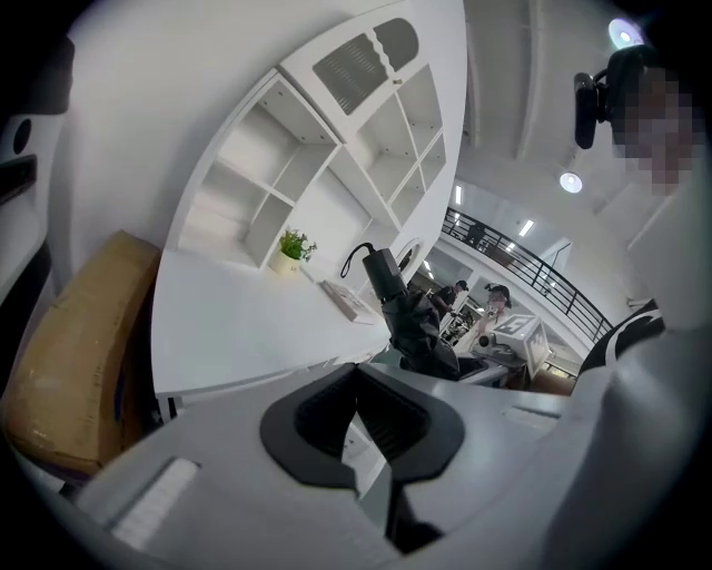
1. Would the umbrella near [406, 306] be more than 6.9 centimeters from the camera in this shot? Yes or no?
yes
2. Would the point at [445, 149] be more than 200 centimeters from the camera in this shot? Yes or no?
no
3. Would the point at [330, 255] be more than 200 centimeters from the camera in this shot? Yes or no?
no
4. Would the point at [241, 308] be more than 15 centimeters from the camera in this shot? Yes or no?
yes
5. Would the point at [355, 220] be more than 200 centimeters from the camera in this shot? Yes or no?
no
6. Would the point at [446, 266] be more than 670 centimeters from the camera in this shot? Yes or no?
no
